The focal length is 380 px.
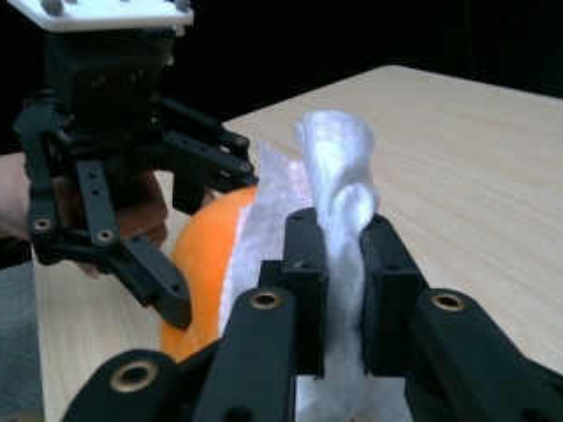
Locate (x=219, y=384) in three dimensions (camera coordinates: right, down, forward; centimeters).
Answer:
(-0.8, 2.2, 5.0)

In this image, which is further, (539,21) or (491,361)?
(539,21)

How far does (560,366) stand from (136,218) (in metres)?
0.244

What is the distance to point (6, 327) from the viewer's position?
1.220 m

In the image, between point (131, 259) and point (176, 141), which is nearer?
point (131, 259)

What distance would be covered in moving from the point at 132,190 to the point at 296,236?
0.157m

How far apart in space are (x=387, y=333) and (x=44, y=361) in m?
0.269

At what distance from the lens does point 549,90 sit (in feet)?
4.654

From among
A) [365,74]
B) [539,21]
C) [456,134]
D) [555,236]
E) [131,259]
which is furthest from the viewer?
[539,21]

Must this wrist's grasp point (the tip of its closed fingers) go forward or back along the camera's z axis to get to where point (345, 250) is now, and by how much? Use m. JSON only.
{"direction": "back", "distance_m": 0.025}

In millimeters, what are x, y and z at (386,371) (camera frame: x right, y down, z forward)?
(21, 33, 76)

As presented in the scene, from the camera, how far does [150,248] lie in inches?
5.79

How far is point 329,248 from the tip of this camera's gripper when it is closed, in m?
0.024

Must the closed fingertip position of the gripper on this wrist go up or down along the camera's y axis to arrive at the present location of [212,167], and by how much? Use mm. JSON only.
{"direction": "up", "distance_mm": 28}

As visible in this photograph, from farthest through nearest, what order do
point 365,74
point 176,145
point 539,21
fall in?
1. point 539,21
2. point 365,74
3. point 176,145

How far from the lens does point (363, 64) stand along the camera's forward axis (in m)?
1.071

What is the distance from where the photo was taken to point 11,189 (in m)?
0.215

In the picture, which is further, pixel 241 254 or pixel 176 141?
pixel 176 141

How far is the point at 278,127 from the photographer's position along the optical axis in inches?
20.60

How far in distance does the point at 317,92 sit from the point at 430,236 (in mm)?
389

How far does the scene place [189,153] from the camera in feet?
0.633

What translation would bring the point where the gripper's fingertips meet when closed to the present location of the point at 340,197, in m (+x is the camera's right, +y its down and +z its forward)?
(0.002, -0.010, -0.018)

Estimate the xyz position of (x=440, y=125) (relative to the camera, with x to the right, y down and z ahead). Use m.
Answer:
(0.192, -0.103, 0.453)

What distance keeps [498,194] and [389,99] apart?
26.6 cm

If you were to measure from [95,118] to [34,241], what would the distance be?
6.8 centimetres

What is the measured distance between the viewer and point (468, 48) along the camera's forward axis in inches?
54.93

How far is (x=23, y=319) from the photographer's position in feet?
4.072
